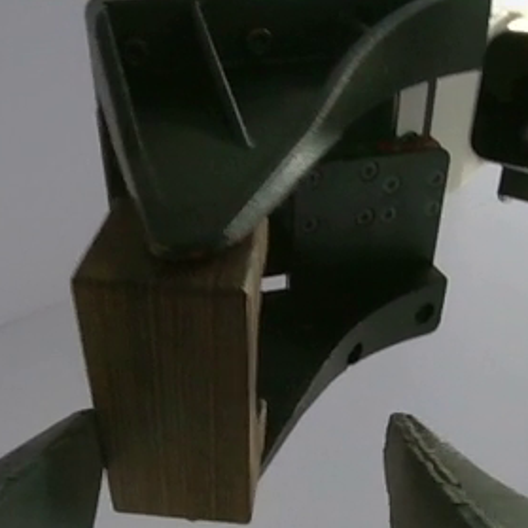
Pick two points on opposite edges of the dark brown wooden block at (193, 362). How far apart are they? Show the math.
Physical size ≈ 3.0 cm
Opposite edges: (86, 360), (256, 364)
Size in pixels = √((256 − 86)² + (364 − 360)²) = 170 px
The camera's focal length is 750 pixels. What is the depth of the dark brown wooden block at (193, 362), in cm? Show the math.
Depth = focal length × physical size / size in pixels = 750 × 3.0 / 170 = 13.2 cm
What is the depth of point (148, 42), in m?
0.172
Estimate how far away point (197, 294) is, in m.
0.119
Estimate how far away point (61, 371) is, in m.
0.879
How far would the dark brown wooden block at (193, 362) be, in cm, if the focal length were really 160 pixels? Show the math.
Depth = focal length × physical size / size in pixels = 160 × 3.0 / 170 = 2.8 cm
